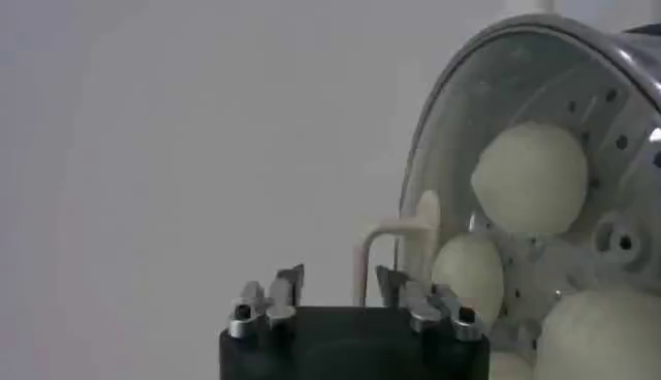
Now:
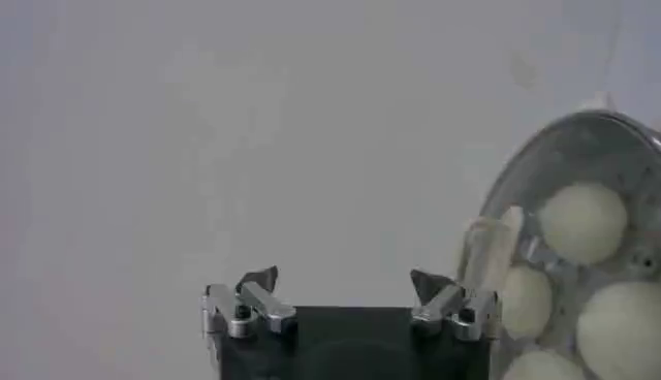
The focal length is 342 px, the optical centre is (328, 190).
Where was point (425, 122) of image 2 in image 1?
[322, 55]
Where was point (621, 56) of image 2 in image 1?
out of view
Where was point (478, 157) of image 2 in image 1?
[398, 84]
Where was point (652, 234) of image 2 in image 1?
[628, 196]
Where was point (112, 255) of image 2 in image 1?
out of view
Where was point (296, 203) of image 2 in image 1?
[195, 199]
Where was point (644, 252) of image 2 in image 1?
[619, 226]
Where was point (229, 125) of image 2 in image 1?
[71, 124]
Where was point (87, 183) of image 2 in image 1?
out of view
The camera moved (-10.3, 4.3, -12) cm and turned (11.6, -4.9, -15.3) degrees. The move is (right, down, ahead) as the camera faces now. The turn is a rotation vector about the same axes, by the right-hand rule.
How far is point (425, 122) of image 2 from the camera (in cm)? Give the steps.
Same point in image 1: (322, 55)
Lens distortion: small
Corrected for the turn = (322, 55) rotated by (-11.6, 4.9, 15.3) degrees = (376, 136)
Parallax in x = 376 - 425 = -49 px
Pixels from centre = 376 - 328 = 48 px
Depth = (focal length * move right - pixels from centre * move ahead) / parallax = (342 * (-10.3) - 48 * (-12)) / (-49) = (-3522.6 - (-576)) / (-49) = -2946.6 / (-49) = 60.1 cm
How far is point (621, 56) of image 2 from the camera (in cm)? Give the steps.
Same point in image 1: out of view, so can't triangulate
Depth ~ 59.5 cm
